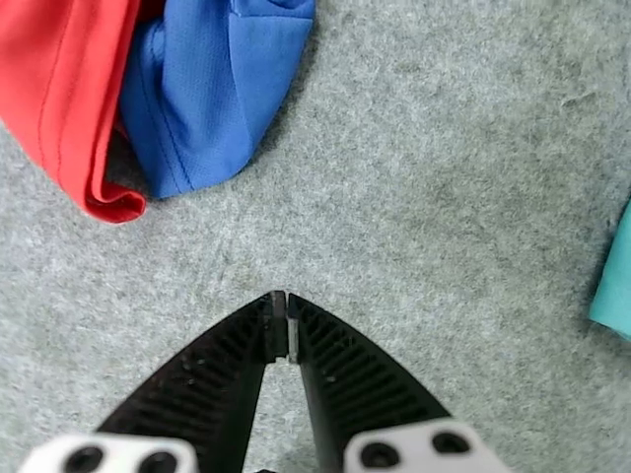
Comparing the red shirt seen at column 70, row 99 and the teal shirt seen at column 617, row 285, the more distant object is the teal shirt.
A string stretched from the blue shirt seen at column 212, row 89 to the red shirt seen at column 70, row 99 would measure 2.0 inches.
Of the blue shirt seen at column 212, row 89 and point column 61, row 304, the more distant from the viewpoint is point column 61, row 304.
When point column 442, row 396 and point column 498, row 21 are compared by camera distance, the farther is point column 442, row 396.
